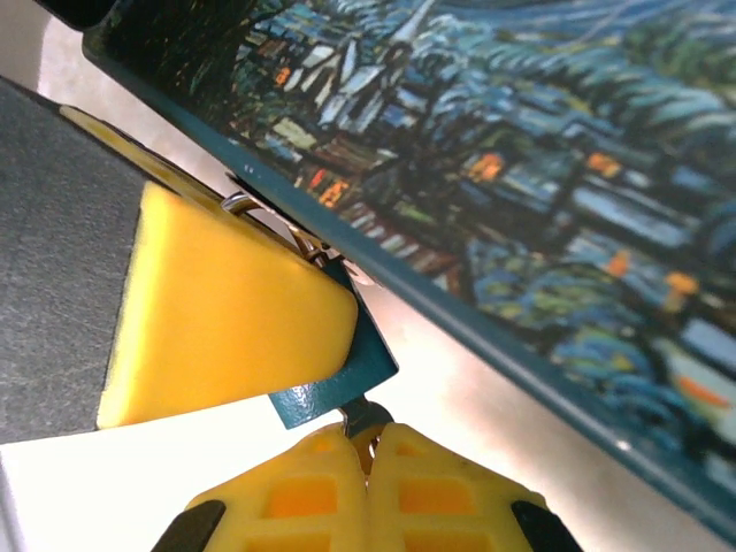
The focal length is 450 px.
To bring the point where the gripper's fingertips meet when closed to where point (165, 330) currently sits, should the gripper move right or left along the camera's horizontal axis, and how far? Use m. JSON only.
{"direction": "left", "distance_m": 0.030}

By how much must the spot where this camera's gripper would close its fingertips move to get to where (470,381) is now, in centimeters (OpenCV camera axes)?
(3.1, -0.4, 4.6)

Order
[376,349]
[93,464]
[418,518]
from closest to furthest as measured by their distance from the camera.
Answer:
[418,518] → [376,349] → [93,464]

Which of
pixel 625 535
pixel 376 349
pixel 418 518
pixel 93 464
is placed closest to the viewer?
pixel 418 518

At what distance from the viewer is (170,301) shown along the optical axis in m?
0.06

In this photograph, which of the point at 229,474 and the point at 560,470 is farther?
the point at 229,474

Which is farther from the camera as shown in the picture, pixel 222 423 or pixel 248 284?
pixel 222 423

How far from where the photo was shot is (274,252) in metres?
0.07

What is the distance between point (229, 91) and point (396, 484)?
0.236ft

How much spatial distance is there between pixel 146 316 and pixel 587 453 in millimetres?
113

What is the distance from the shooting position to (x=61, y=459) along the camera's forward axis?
0.798ft

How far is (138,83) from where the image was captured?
0.313 ft

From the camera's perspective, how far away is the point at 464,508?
0.225 feet

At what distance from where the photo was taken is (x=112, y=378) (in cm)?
6.3

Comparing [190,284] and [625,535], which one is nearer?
[190,284]

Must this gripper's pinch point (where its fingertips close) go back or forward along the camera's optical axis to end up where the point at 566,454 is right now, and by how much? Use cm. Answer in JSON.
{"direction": "forward", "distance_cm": 2.9}

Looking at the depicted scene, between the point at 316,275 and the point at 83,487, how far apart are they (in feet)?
0.76

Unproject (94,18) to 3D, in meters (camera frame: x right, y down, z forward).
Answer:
(-0.064, -0.062, 0.105)

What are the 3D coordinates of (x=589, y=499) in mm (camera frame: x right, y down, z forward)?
(58, 57, 117)

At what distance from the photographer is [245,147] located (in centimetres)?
7.5

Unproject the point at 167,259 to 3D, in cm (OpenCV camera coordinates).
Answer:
(-2.8, -0.3, 6.4)

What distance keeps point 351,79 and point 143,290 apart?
0.04 meters

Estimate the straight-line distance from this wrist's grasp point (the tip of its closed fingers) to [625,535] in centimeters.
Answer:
7.2

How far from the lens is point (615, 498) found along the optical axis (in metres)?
0.11

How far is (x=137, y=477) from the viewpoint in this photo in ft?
0.69

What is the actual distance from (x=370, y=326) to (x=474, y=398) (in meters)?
0.07
